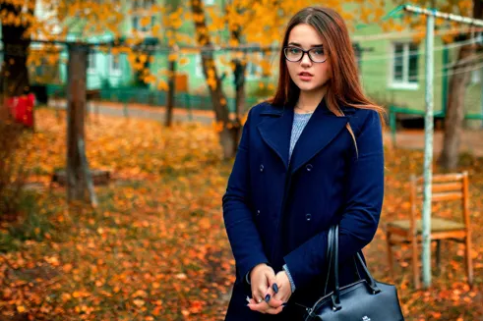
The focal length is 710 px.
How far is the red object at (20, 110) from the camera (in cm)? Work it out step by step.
Edges: (30, 92), (30, 128)
Actual span ≈ 38.3 cm
Span in the image = 128 − 92 = 36 px
Depth = focal length × actual span / span in the image = 710 × 38.3 / 36 = 755.4 cm
